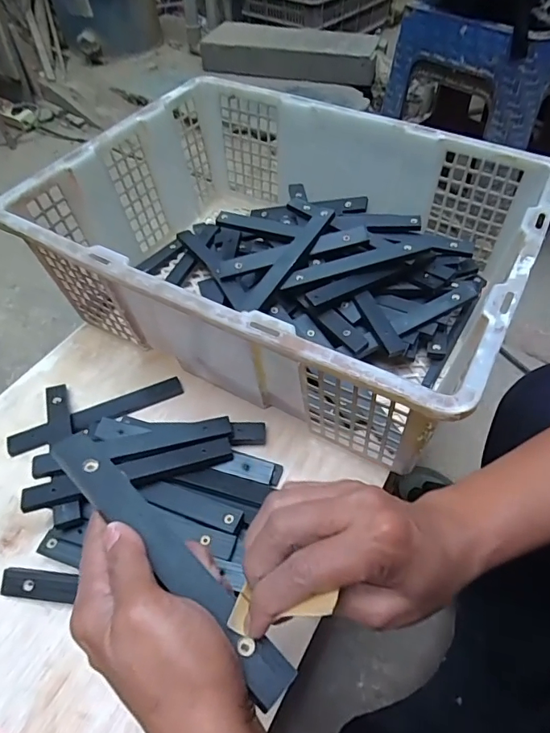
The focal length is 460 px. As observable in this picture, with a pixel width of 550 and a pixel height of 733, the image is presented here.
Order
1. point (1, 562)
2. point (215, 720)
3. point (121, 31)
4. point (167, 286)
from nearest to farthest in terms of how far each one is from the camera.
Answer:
point (215, 720)
point (167, 286)
point (1, 562)
point (121, 31)

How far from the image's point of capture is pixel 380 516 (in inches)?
8.50

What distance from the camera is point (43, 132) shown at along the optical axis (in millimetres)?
1483

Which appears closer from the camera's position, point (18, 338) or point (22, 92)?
point (18, 338)

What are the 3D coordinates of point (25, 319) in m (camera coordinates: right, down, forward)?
(-0.526, -0.101, 1.025)

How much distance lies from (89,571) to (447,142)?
0.52 meters

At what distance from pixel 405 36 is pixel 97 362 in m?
0.81

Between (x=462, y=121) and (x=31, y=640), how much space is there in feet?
4.37

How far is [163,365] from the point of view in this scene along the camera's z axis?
1.755 feet

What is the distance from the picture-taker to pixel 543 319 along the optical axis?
0.97m

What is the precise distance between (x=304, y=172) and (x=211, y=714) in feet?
1.93

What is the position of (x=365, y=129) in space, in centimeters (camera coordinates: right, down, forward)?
(10.9, -28.0, 53.7)

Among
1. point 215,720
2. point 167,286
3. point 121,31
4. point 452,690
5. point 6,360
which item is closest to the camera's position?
point 215,720

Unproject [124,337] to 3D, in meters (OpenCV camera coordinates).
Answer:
(-0.171, -0.034, 0.549)

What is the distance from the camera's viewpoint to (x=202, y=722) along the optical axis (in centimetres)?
18.5

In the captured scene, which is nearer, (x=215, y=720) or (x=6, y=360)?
(x=215, y=720)

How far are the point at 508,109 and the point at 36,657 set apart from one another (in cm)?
98.6

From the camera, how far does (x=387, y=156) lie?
54.7 cm

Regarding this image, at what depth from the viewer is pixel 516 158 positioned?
47.5cm

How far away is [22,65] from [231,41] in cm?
64.8

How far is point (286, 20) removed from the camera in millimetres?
1727

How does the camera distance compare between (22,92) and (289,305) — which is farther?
(22,92)

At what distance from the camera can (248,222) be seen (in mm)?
553
